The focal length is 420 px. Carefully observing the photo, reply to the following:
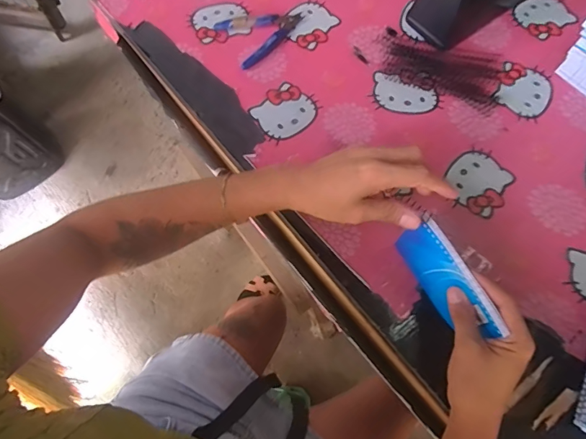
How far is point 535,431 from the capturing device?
423 millimetres

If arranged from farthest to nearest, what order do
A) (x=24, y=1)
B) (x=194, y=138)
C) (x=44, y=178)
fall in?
(x=24, y=1)
(x=44, y=178)
(x=194, y=138)

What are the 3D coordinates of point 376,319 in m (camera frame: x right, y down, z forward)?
(0.089, 0.110, 0.462)

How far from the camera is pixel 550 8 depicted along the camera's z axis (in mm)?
654

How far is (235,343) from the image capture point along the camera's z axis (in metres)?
0.694

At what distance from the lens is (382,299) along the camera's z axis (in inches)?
18.43

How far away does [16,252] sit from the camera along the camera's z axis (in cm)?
33.6

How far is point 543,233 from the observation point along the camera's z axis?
20.08 inches

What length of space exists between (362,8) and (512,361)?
515 millimetres

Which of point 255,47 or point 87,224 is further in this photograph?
point 255,47

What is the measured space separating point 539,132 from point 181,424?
0.565 m

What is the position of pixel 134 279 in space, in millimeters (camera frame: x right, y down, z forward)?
(-535, 204, 1381)

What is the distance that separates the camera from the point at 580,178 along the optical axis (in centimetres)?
54.5

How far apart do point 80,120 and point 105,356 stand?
916 mm

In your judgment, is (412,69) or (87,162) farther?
(87,162)

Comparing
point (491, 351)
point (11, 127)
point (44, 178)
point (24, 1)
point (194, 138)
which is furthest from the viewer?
point (24, 1)

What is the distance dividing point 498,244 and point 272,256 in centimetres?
72.2

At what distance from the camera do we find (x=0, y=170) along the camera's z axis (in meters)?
1.323

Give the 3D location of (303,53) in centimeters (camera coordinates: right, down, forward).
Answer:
(1.3, -23.0, 60.3)

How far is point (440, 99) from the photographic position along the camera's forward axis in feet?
1.897

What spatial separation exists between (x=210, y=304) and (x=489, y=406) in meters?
1.079

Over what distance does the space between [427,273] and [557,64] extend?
37.8 centimetres

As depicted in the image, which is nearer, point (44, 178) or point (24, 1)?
point (44, 178)
